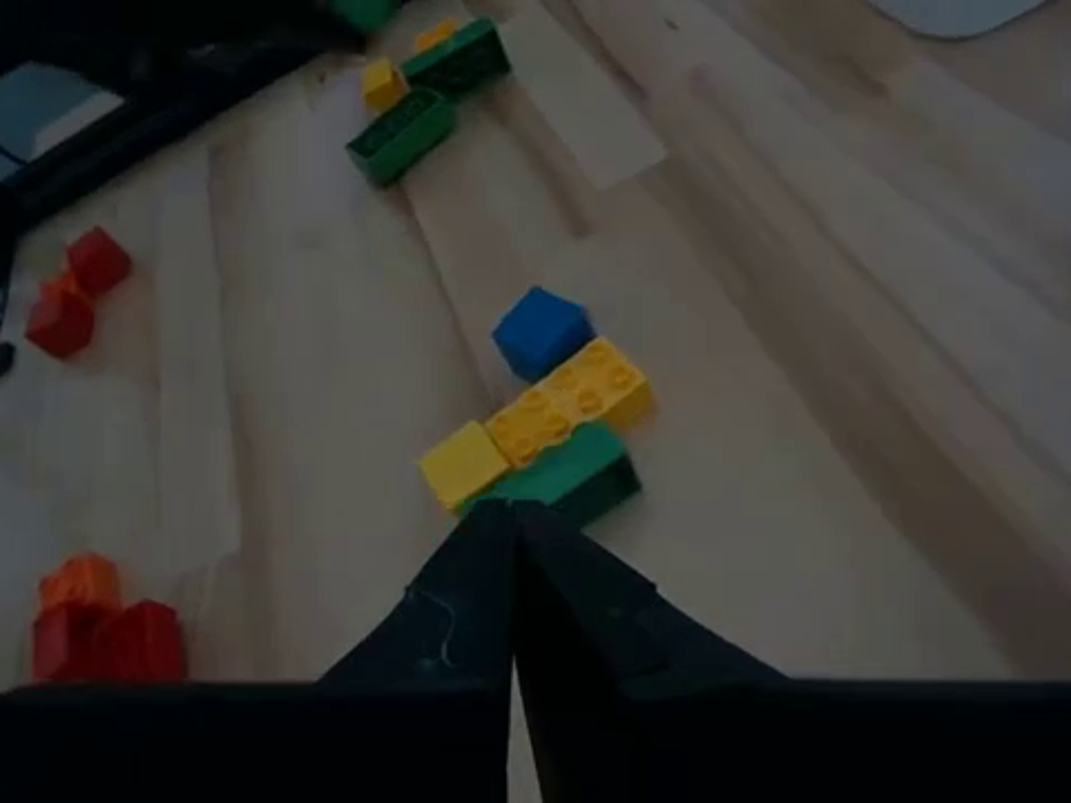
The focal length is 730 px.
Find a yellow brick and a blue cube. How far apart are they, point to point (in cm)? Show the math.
Yellow brick: at (465, 465), depth ~ 28.6 cm
Blue cube: at (543, 333), depth ~ 30.5 cm
Offset across the image ~ 6.3 cm
Depth offset = 30.5 - 28.6 = 1.9 cm
Total distance = sqrt(offset across the image**2 + depth offset**2) = sqrt(6.3**2 + 1.9**2) = 6.6 cm
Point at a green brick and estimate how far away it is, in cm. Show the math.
Position in the image: (416, 123)
Edges: (362, 171), (444, 98)
Size in pixels = sqrt((444 - 362)**2 + (171 - 98)**2) = 110 px
Real size ~ 6.7 cm
Distance = focal length * real size / size in pixels = 730 * 6.7 / 110 = 44.5 cm
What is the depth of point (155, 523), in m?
0.380
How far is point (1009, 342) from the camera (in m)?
0.257
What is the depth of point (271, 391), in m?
0.398
